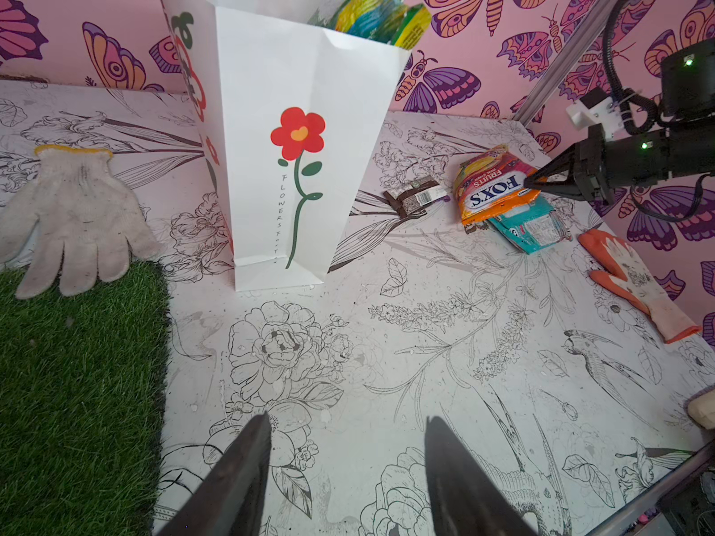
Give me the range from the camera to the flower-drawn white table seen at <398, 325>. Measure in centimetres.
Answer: The camera is 39.8 cm from the flower-drawn white table seen at <398, 325>.
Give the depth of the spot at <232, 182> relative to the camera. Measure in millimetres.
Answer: The spot at <232, 182> sits about 228 mm away.
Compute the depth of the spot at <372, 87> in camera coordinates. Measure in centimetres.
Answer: Approximately 20.0 cm.
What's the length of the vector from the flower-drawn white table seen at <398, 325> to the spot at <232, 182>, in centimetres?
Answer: My estimate is 26.1 cm.
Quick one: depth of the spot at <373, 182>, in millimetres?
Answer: The camera is 528 mm from the spot at <373, 182>.
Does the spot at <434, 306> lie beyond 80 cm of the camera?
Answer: no
